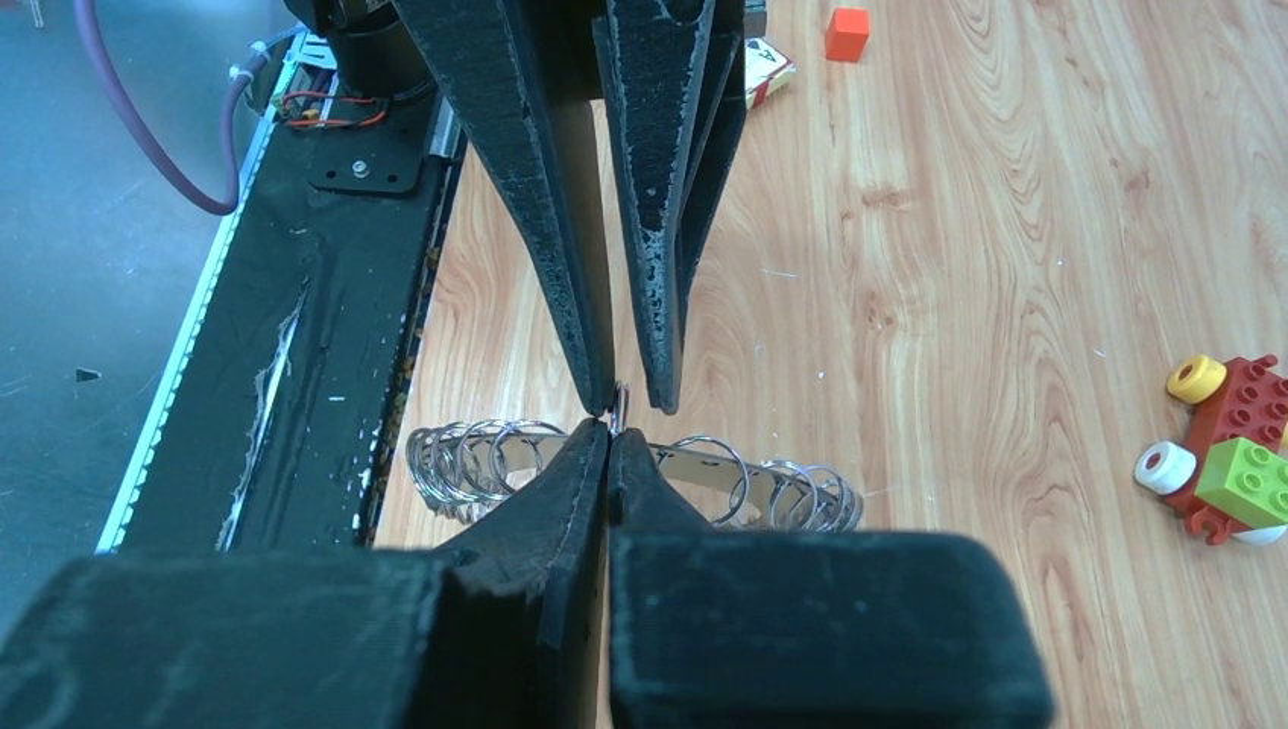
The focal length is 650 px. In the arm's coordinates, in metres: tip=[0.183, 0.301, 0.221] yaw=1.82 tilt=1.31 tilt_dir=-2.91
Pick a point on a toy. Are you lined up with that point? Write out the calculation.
Toy: pixel (1237, 394)
Spot straight below the gripper: (601, 563)
Gap right in the image ≈ 0.347 m
Gap up in the image ≈ 0.085 m
Image right, in the arm's axes = (cos(yaw), sin(yaw)) = (cos(1.82), sin(1.82)) = (-0.247, 0.969)
Image up, in the arm's axes = (-sin(yaw), cos(yaw)) = (-0.969, -0.247)
Move = gap right × image right + gap up × image up = 0.347 × (-0.247, 0.969) + 0.085 × (-0.969, -0.247) = (-0.168, 0.315) m
Target = tip + move = (0.183, 0.301) + (-0.168, 0.315) = (0.015, 0.616) m
Length of the move = √((-0.168)² + 0.315²) = 0.357 m
Lined up (within 0.02 m)? 0.357 ≥ 0.02, so no
